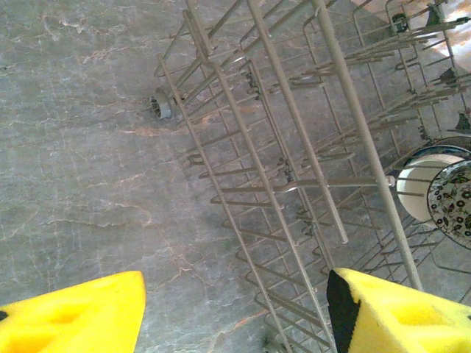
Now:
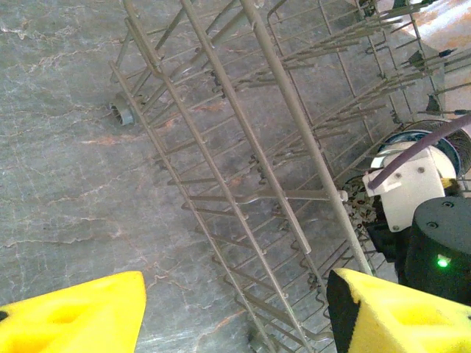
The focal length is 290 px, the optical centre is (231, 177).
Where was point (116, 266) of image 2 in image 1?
[144, 254]
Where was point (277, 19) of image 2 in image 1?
[312, 29]
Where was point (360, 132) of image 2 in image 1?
[387, 145]
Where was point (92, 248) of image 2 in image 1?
[123, 234]
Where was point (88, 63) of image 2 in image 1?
[135, 59]
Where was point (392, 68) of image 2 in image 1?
[422, 84]
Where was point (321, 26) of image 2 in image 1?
[354, 39]
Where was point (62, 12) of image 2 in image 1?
[117, 11]
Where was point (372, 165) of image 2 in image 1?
[400, 176]
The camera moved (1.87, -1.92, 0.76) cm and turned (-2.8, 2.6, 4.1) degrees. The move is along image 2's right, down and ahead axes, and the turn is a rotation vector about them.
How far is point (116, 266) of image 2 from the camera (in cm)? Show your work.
In image 1: (144, 254)
Lens distortion: small
With the camera's turn undone = (144, 254) rotated by (2.8, -2.6, -4.1) degrees = (136, 246)
Shift in x = 136 - 116 = 20 px
Pixels from centre = 136 - 231 = -95 px
Depth = (focal length · move right - pixels from centre · move ahead) / shift = (290 · 1.87 - (-95) · 0.76) / 20 = (542.3 - (-72.2)) / 20 = 614.5 / 20 = 30.7 cm
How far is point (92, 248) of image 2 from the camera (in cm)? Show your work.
In image 1: (123, 234)
Lens distortion: small
With the camera's turn undone = (123, 234) rotated by (2.8, -2.6, -4.1) degrees = (113, 228)
Shift in x = 113 - 92 = 21 px
Pixels from centre = 113 - 231 = -118 px
Depth = (focal length · move right - pixels from centre · move ahead) / shift = (290 · 1.87 - (-118) · 0.76) / 21 = (542.3 - (-89.68)) / 21 = 631.98 / 21 = 30.1 cm
